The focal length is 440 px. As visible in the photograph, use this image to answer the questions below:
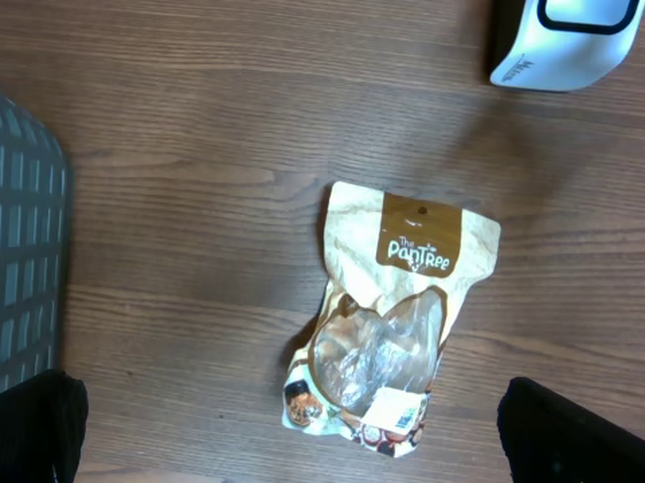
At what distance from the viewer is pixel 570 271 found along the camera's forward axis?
42.0cm

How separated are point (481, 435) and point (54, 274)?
1.337 feet

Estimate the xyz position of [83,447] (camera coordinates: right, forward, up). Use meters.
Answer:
(-0.218, 0.380, -0.189)

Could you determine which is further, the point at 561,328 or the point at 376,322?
the point at 561,328

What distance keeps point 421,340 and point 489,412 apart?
107 mm

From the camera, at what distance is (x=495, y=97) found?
40.9 cm

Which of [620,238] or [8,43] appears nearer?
[8,43]

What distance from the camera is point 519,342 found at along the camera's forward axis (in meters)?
0.42

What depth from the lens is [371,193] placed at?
0.38 m

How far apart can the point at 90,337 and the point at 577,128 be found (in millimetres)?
484

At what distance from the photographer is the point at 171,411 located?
0.39 metres

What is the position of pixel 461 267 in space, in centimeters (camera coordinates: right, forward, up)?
(11.4, 37.2, -2.2)

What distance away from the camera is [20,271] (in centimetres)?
28.2

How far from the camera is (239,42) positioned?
1.263 feet

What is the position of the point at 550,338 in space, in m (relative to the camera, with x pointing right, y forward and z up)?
(0.210, 0.420, -0.090)

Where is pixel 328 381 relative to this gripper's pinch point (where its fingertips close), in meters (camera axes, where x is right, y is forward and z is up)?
(0.013, 0.270, -0.083)

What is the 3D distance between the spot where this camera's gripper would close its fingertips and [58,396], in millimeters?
47

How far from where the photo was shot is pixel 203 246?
0.39 m

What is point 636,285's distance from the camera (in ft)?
1.40

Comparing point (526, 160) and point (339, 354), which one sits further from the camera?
point (526, 160)

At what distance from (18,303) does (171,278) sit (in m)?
0.13

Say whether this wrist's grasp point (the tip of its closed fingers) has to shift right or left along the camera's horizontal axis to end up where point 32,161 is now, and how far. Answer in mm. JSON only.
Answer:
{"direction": "left", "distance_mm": 192}

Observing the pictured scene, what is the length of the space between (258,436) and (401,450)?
0.419ft

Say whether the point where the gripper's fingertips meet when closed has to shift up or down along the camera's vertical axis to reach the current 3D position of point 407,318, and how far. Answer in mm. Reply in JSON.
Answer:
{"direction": "down", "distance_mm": 32}

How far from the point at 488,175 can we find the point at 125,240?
33.4 cm
